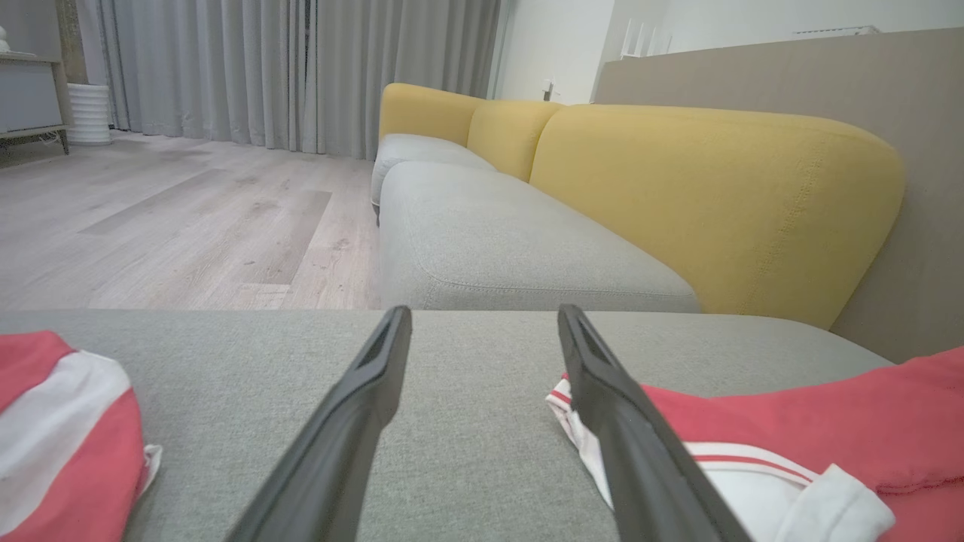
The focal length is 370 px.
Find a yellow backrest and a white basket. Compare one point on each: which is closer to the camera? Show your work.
Yellow backrest: pixel (755, 196), depth ≈ 65.4 cm
White basket: pixel (88, 132), depth ≈ 213.0 cm
Depths: 65.4 < 213.0
Closer to the camera: yellow backrest
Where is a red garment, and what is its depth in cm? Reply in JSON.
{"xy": [875, 422], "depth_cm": 26.6}
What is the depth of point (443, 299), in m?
0.531
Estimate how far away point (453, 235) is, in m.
0.653
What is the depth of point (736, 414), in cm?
26.2
